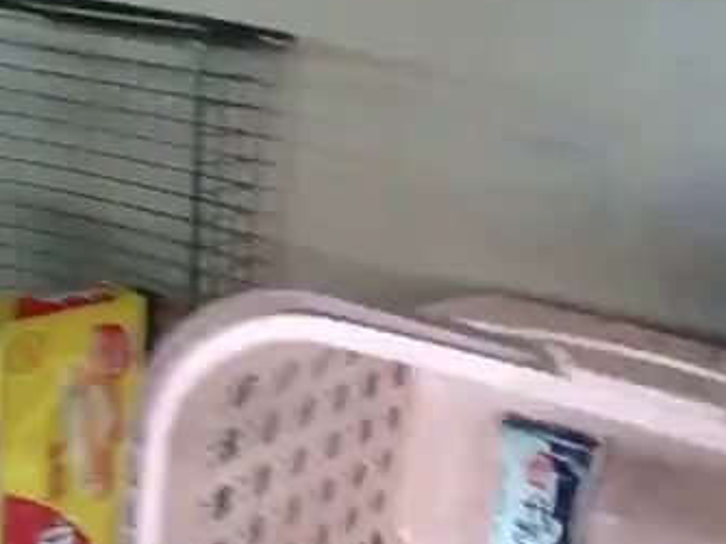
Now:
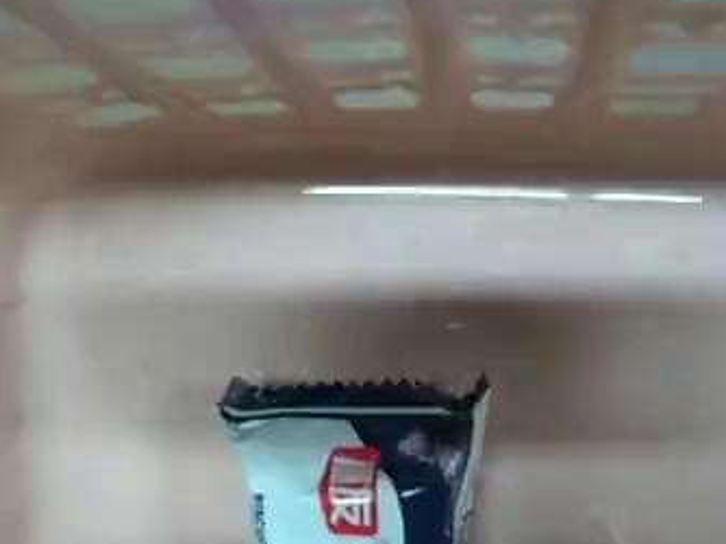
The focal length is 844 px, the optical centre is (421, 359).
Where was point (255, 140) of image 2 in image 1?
[533, 309]
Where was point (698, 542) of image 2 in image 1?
[694, 522]
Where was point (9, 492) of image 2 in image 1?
[404, 425]
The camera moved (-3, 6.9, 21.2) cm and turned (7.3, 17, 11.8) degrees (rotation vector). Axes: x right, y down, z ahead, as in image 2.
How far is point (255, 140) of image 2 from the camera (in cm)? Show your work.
Match in image 1: (533, 309)
Lens distortion: small
Without the rotation = (533, 309) rotated by (-7.3, -17, -11.8) degrees = (281, 421)
Disparity in y = 421 − 140 = 281 px
Pixels from centre = 421 − 359 = 62 px
Depth = (focal length × move down − pixels from centre × move ahead) / disparity = (844 × 6.9 − 62 × 21.2) / 281 = (5823.6 − 1314.4) / 281 = 4509.2 / 281 = 16.0 cm
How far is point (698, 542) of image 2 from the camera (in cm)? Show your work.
Match in image 1: (694, 522)
Lens distortion: small
Without the rotation = (694, 522) rotated by (-7.3, -17, -11.8) degrees = (477, 591)
Disparity in x = 477 − 698 = -221 px
Pixels from centre = 477 − 421 = 56 px
Depth = (focal length × move right − pixels from centre × move ahead) / disparity = (844 × (-3) − 56 × 21.2) / (-221) = (-2532 − 1187.2) / (-221) = -3719.2 / (-221) = 16.8 cm
